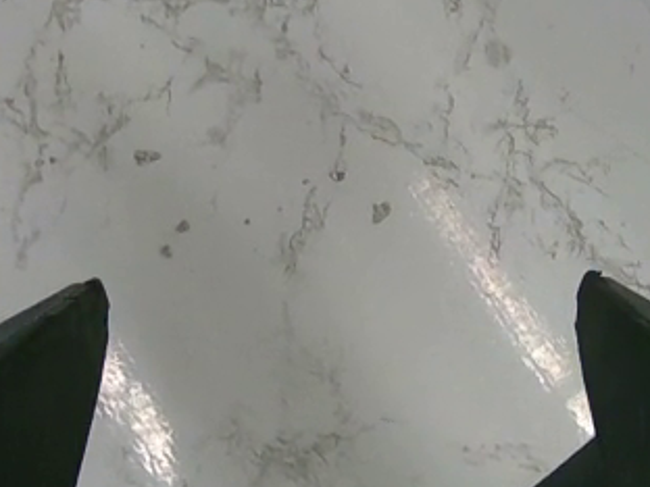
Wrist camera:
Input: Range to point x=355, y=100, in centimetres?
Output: 36.3 centimetres.
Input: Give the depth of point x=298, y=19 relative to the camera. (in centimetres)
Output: 36.1 centimetres.
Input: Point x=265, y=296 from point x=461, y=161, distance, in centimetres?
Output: 10.7 centimetres.
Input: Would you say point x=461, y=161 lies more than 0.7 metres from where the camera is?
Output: No.
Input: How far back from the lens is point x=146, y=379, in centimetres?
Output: 34.6 centimetres.
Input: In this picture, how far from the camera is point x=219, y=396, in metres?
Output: 0.349 metres.
